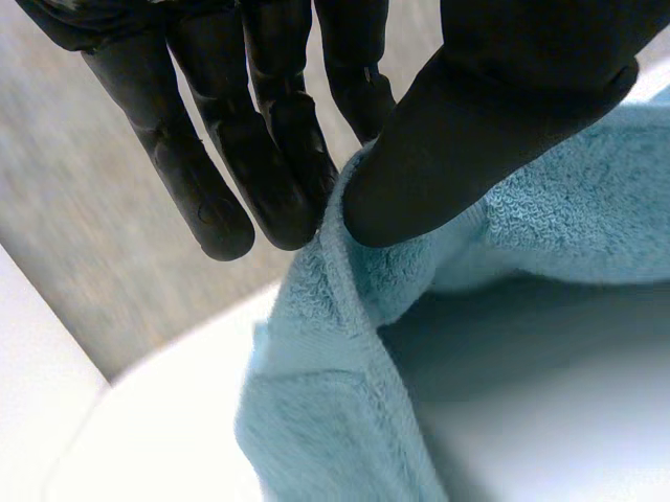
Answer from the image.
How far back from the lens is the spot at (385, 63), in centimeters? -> 62.5 cm
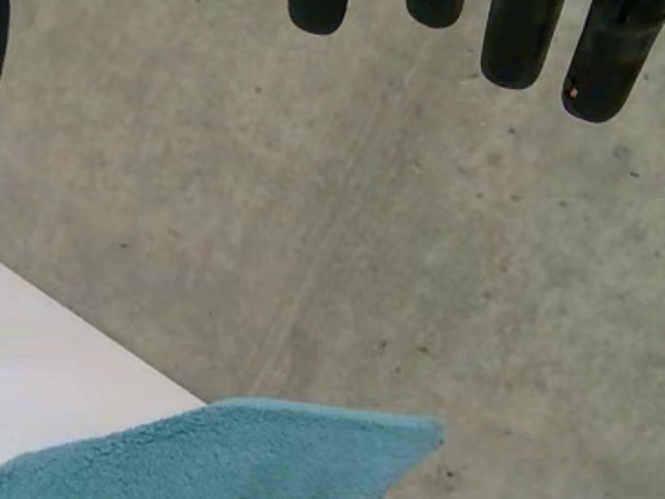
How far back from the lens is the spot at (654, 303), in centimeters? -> 61.3 cm
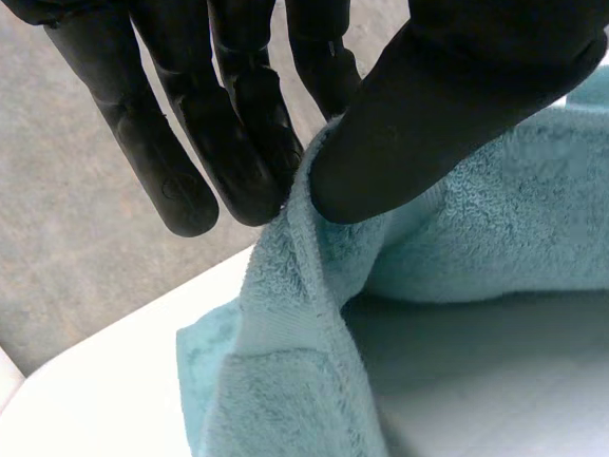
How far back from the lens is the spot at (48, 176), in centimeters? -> 59.2 cm
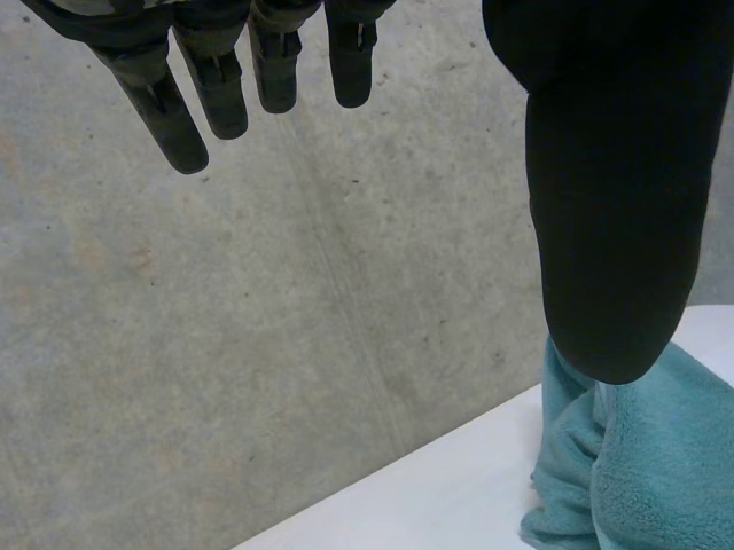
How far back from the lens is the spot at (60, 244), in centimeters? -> 56.5 cm
